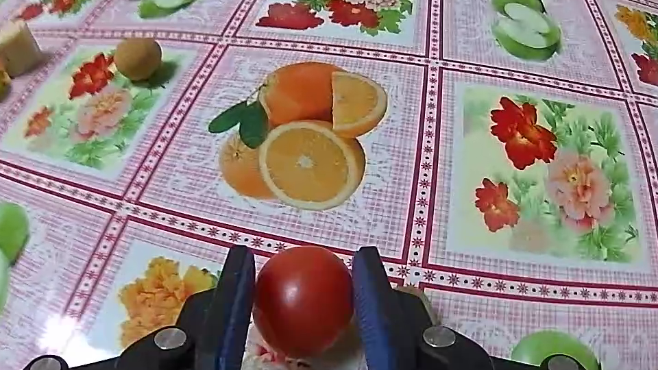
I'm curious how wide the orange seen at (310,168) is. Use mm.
46

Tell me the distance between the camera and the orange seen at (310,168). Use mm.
183

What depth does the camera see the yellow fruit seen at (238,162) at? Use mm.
188

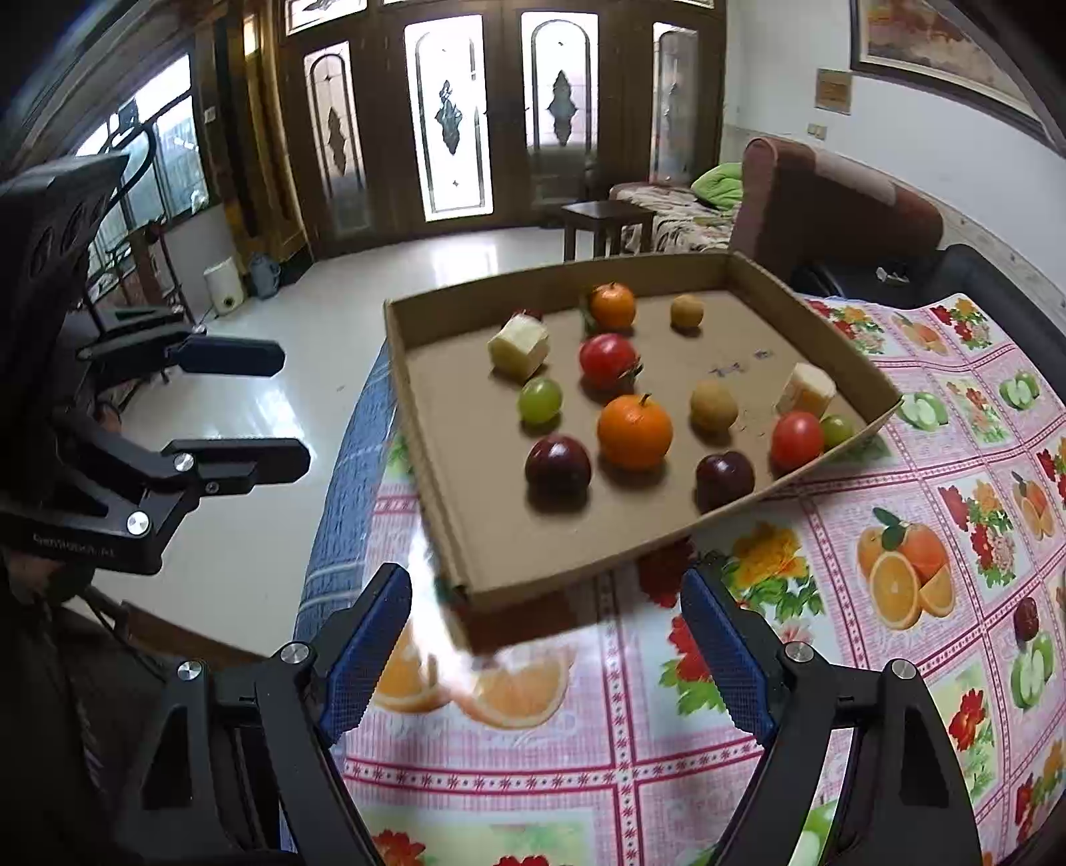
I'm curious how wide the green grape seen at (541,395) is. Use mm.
23

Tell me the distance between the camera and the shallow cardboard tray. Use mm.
174

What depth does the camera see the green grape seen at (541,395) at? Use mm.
209

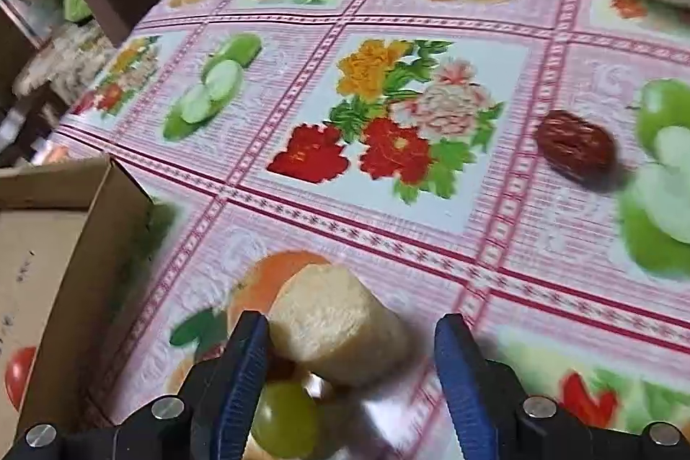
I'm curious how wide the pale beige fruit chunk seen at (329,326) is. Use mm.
26

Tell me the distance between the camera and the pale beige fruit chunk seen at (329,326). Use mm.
115

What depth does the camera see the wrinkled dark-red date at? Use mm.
132

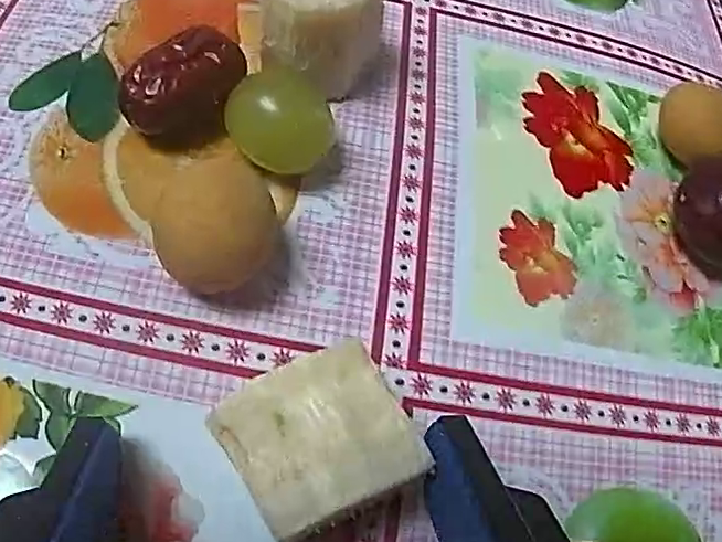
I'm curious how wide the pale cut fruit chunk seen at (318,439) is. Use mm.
28

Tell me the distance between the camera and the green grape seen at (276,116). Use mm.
148

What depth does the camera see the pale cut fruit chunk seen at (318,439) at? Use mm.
105

